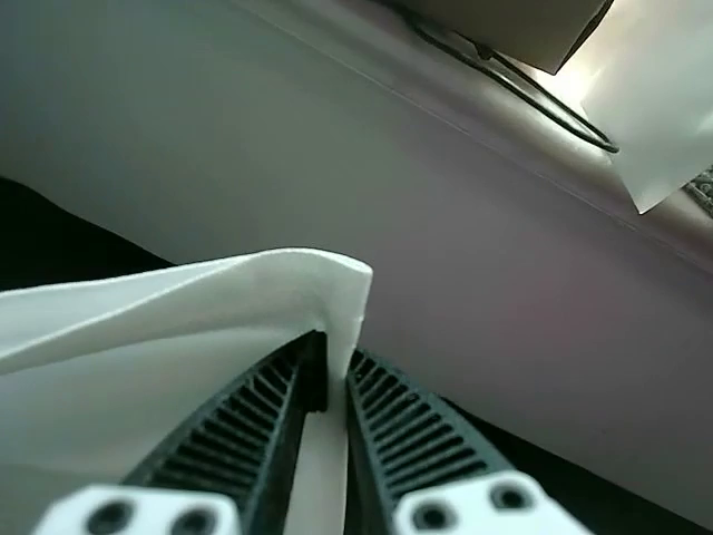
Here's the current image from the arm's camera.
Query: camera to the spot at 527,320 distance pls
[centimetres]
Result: Estimated at 42.6 centimetres.
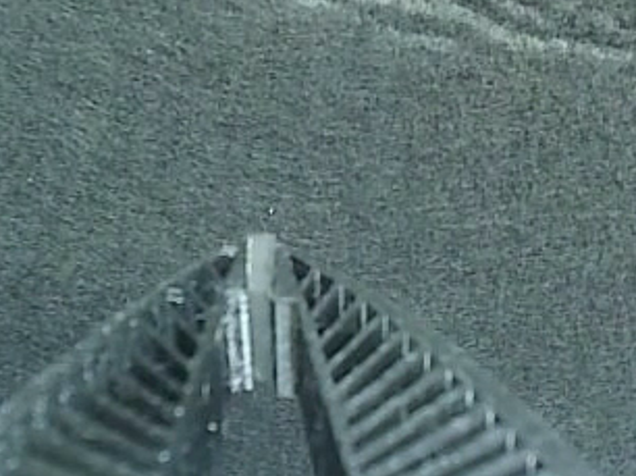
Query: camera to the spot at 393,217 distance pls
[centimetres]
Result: Estimated at 21.1 centimetres.
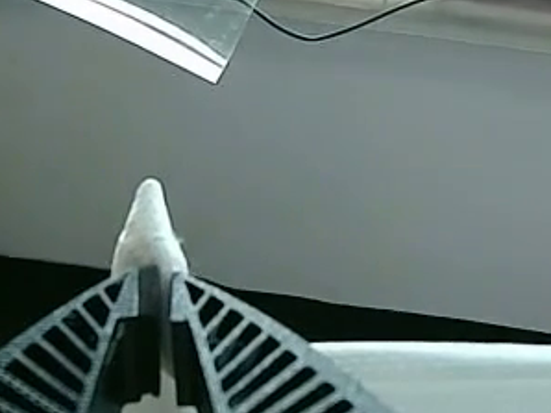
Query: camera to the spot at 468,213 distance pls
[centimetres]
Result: Estimated at 86.7 centimetres.
